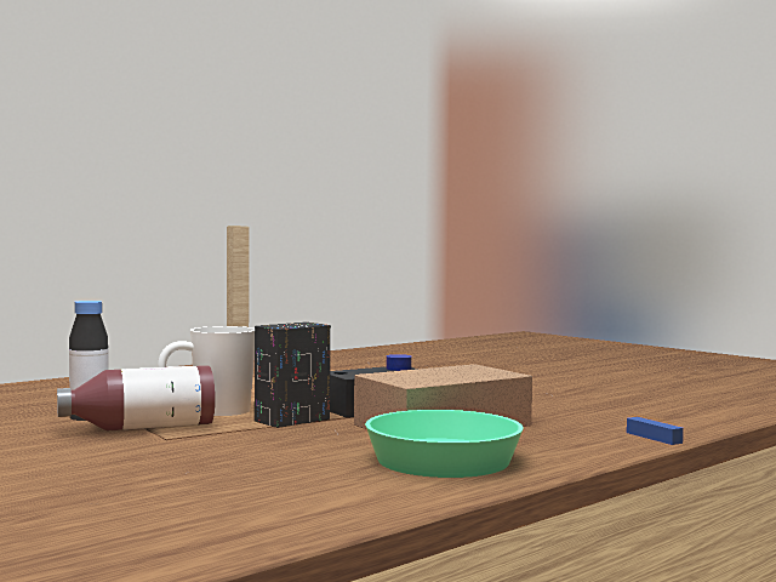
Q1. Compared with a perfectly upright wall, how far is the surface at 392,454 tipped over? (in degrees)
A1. 20

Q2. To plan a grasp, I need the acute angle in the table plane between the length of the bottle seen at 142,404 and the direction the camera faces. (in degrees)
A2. 68

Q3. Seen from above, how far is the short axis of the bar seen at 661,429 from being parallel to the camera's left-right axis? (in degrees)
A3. 31

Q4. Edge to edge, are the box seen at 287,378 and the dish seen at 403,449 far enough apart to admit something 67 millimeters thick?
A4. Yes.

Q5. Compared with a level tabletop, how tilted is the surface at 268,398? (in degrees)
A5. 90

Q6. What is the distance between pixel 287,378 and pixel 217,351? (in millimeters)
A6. 100

